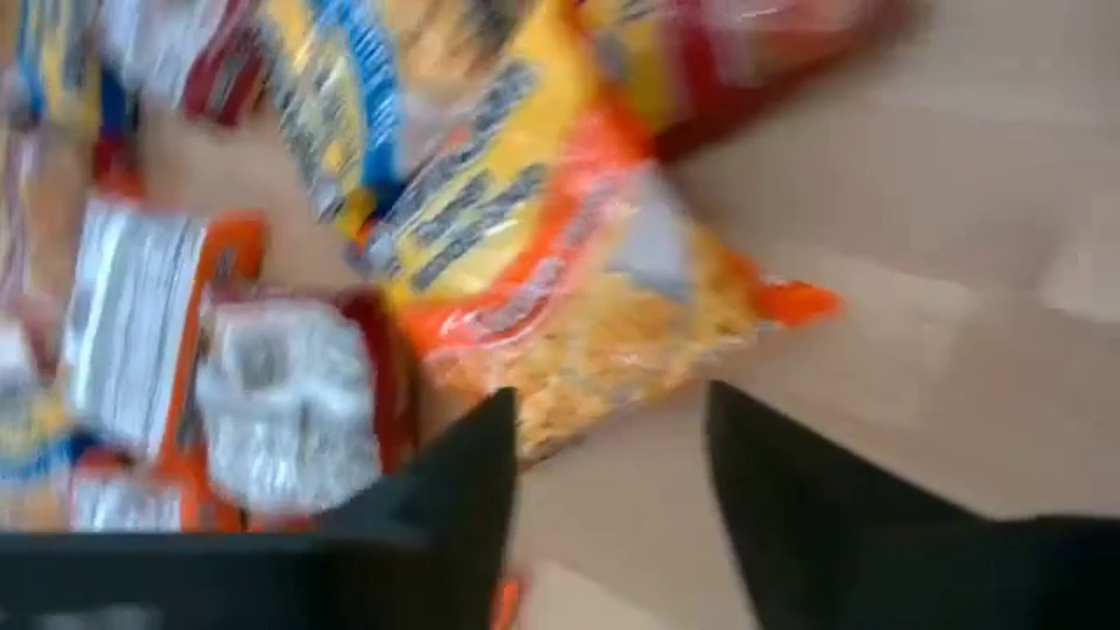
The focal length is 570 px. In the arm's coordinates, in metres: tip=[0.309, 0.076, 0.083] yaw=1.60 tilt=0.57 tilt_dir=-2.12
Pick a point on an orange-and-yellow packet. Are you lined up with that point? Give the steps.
Orange-and-yellow packet: at (578, 298)
Spot straight below the gripper: (677, 378)
Error right in the picture ≈ -0.026 m
Error up in the picture ≈ 0.021 m
Picture right, in the arm's axes = (cos(yaw), sin(yaw)) = (cos(1.60), sin(1.60)) = (-0.029, 1.000)
Picture up, in the arm's axes = (-sin(yaw), cos(yaw)) = (-1.000, -0.029)
Move = error right * picture right + error up * picture up = -0.026 * (-0.029, 1.000) + 0.021 * (-1.000, -0.029) = (-0.020, -0.027) m
Target = tip + move = (0.309, 0.076) + (-0.020, -0.027) = (0.289, 0.049) m
Distance to move = sqrt((-0.020)^2 + (-0.027)^2) = 0.034 m
Lined up (within 0.02 m)? 0.034 >= 0.02, so no
